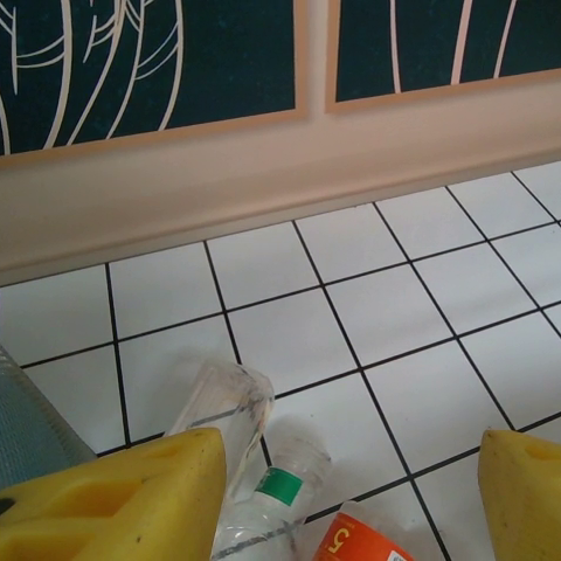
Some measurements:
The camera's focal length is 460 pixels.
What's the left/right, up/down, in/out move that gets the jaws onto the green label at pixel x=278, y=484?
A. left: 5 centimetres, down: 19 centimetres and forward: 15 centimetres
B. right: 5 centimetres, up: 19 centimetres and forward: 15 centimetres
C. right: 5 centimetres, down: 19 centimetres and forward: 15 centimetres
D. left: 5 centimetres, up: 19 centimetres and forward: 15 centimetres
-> A. left: 5 centimetres, down: 19 centimetres and forward: 15 centimetres
